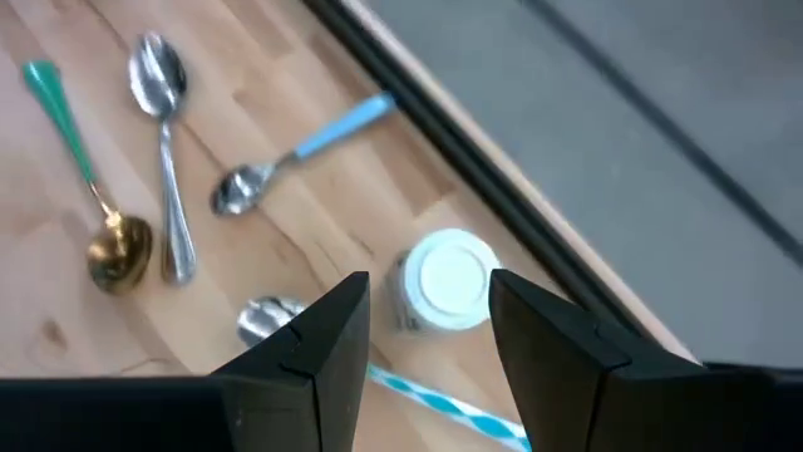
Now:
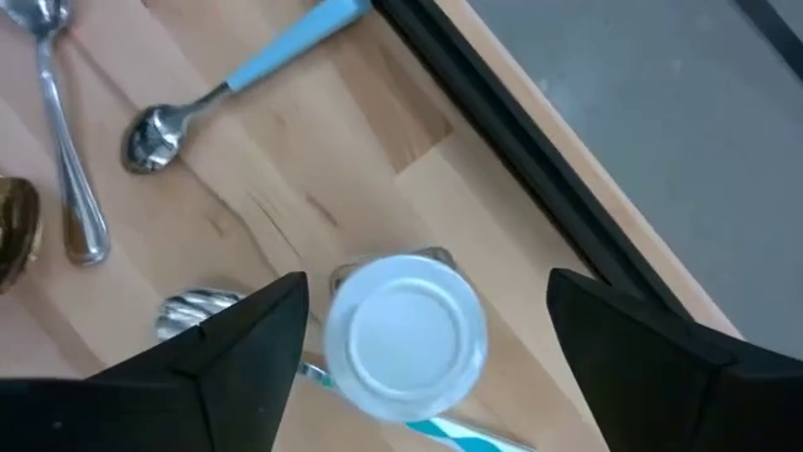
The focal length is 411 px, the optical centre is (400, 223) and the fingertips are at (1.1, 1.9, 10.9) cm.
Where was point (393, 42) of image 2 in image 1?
[411, 129]
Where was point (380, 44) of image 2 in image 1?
[403, 130]
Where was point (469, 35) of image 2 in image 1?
[463, 126]
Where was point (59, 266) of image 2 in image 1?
[154, 285]
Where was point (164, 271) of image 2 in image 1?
[238, 288]
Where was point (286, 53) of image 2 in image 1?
[336, 134]
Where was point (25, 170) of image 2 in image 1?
[139, 212]
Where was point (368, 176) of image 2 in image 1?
[394, 219]
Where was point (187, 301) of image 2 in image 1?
[261, 307]
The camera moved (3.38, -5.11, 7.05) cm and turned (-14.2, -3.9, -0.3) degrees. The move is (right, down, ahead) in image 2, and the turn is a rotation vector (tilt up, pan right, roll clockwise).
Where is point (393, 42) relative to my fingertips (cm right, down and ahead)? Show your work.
Same point in image 1: (411, 129)
Lens distortion: small
Without the rotation = (411, 129) rotated by (14.2, 3.9, 0.3) degrees = (442, 12)
Parallax in x = 442 - 393 = 49 px
Pixels from centre = 442 - 400 = 42 px
Depth = (focal length * move right - pixels from centre * move ahead) / parallax = (411 * 3.38 - 42 * 7.05) / 49 = (1389.18 - 296.1) / 49 = 1093.08 / 49 = 22.3 cm
Right of the camera = (x - centre x) * depth / focal length = (393 - 400) * 22.3 / 411 = -0.4 cm
Down from the camera = (y - centre y) * depth / focal length = (42 - 223) * 22.3 / 411 = -9.8 cm
Offset = (right, down, depth) - fingertips = (-0.4, -9.8, 22.3) - (1.1, 1.9, 10.9) = (-1.5, -11.7, 11.4) cm
Between the fingers? no
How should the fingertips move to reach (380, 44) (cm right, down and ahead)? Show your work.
Same point in image 1: (403, 130)
Lens distortion: small
Without the rotation = (403, 130) rotated by (14.2, 3.9, 0.3) degrees = (434, 14)
Parallax in x = 434 - 380 = 54 px
Pixels from centre = 434 - 400 = 34 px
Depth = (focal length * move right - pixels from centre * move ahead) / parallax = (411 * 3.38 - 34 * 7.05) / 54 = (1389.18 - 239.7) / 54 = 1149.48 / 54 = 21.3 cm
Right of the camera = (x - centre x) * depth / focal length = (380 - 400) * 21.3 / 411 = -1.0 cm
Down from the camera = (y - centre y) * depth / focal length = (44 - 223) * 21.3 / 411 = -9.3 cm
Offset = (right, down, depth) - fingertips = (-1.0, -9.3, 21.3) - (1.1, 1.9, 10.9) = (-2.1, -11.2, 10.4) cm
Between the fingers? no
